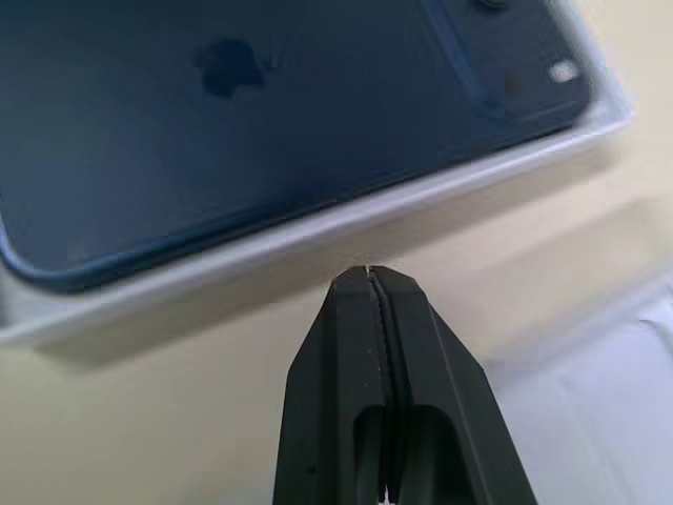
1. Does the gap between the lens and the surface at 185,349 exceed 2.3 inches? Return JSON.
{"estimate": true}
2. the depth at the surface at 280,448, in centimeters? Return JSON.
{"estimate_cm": 5.6}
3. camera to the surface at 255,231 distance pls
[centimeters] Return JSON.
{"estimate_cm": 10.0}
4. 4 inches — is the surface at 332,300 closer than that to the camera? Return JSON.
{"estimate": true}
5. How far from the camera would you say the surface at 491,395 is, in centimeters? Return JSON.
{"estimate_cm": 6.2}
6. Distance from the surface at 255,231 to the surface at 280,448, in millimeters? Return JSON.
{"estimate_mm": 56}
